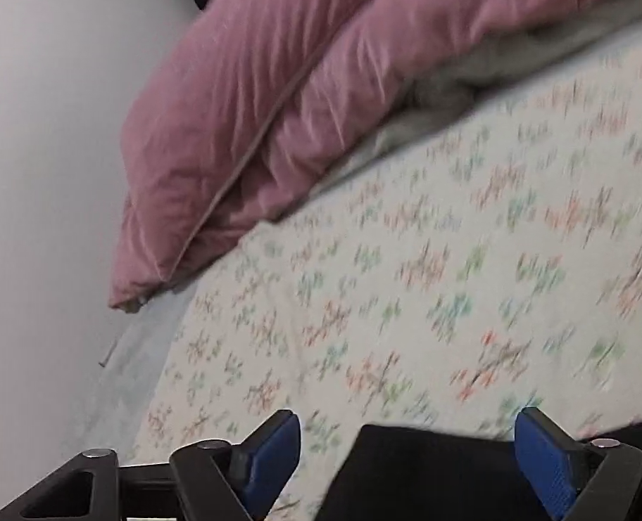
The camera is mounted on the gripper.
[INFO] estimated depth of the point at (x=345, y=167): 73.0 centimeters.
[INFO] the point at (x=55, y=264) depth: 147.7 centimeters.
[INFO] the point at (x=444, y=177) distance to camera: 55.0 centimeters.
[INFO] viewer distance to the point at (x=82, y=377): 142.5 centimeters.
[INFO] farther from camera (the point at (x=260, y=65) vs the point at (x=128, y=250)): The point at (x=128, y=250).
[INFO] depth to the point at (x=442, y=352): 37.7 centimeters.
